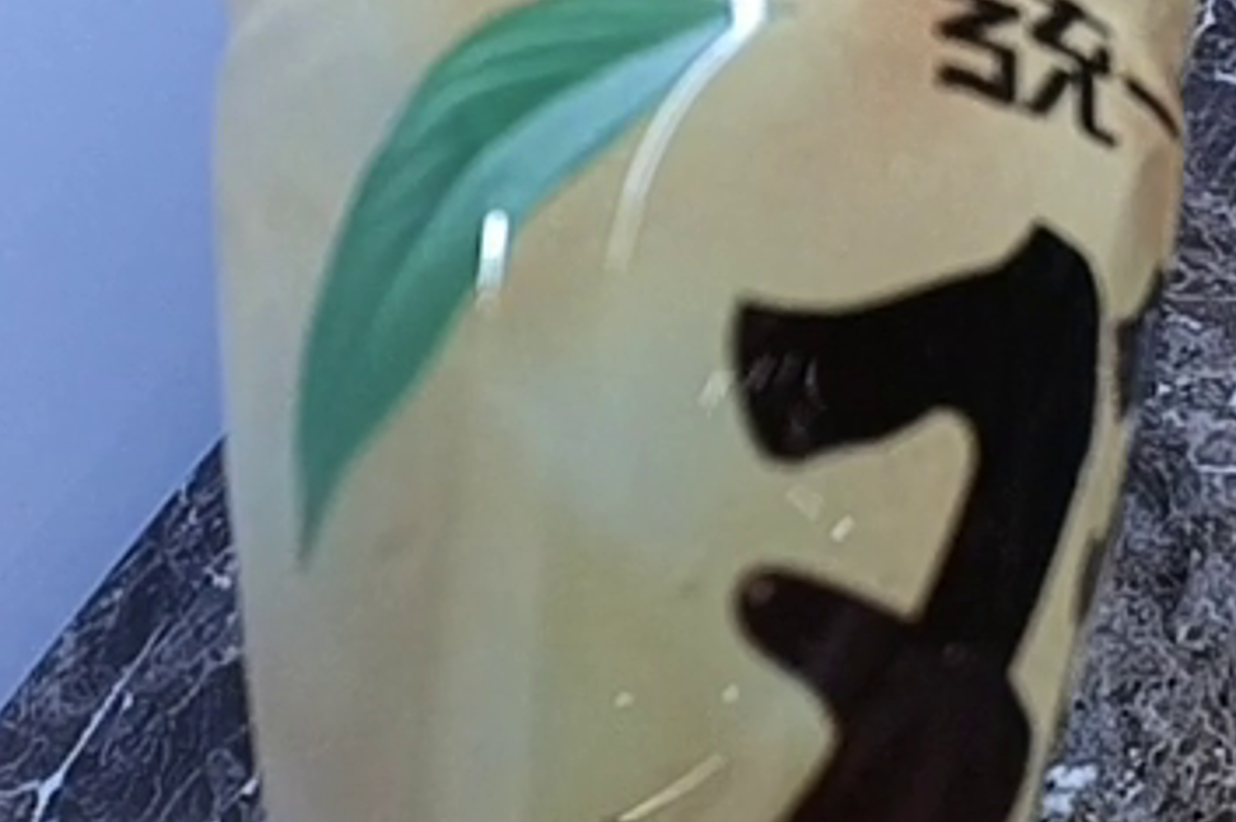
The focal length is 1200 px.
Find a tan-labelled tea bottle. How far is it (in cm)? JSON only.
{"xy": [702, 124], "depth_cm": 5.4}
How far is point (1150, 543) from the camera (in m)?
0.37
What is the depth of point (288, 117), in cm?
6.0
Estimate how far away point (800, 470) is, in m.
0.06
